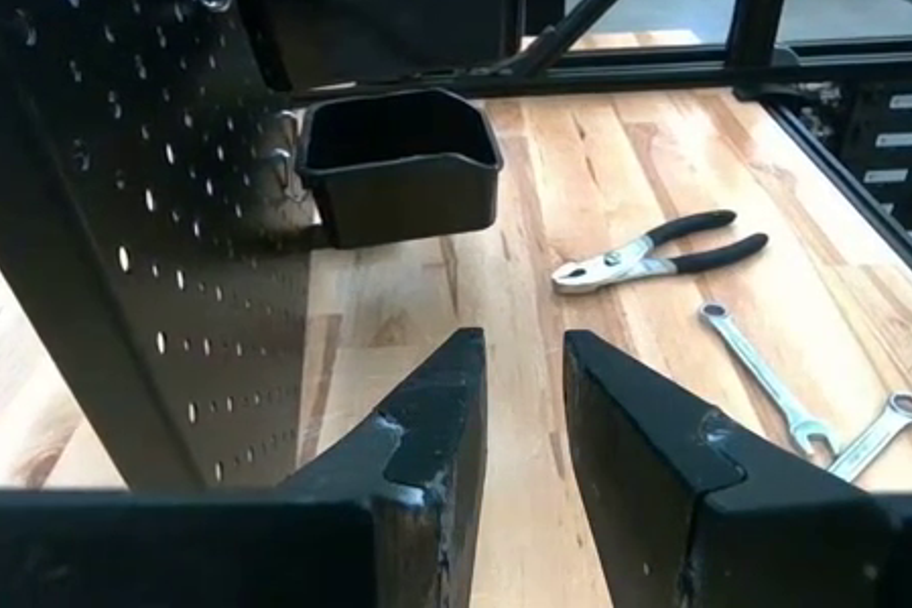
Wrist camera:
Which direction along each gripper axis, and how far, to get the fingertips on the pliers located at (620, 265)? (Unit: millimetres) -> Right: 82 millimetres, down: 95 millimetres, forward: 286 millimetres.
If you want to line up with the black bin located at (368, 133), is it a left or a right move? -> Left.
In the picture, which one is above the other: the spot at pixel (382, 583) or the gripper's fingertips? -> The gripper's fingertips.
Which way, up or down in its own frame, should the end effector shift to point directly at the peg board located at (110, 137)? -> Up.
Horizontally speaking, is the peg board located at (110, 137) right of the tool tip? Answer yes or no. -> No.
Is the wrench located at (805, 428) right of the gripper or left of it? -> Right.
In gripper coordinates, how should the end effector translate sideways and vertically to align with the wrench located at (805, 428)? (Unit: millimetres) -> Right: 149 millimetres, down: 132 millimetres.
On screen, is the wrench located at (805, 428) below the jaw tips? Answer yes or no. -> Yes.
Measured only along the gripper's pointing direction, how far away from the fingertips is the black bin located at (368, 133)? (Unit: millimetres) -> About 314 millimetres.
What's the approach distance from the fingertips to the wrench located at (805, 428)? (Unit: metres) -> About 0.168 metres.
